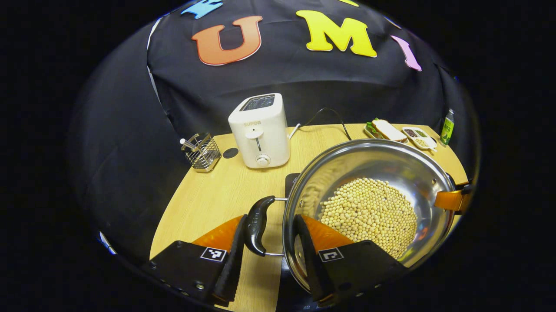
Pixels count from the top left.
**Farther one, pixel (207, 204) or pixel (309, 131)?**
Pixel (309, 131), I'd say.

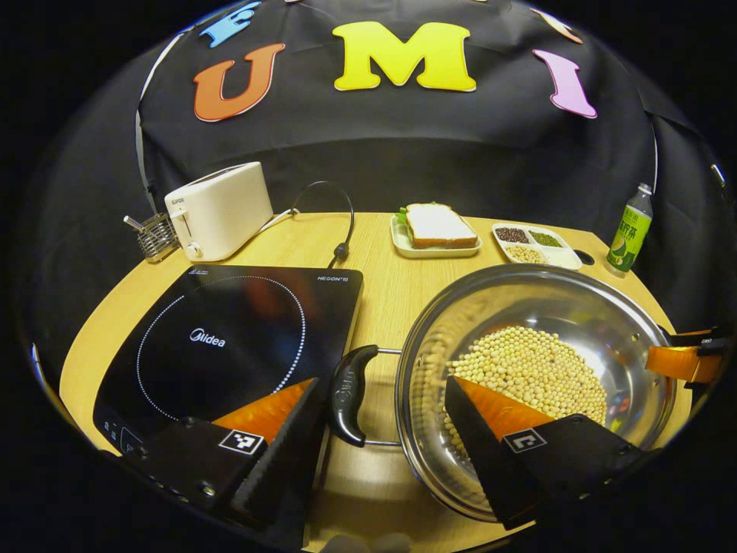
**Farther one, pixel (206, 401) or pixel (521, 173)?**
Pixel (521, 173), I'd say.

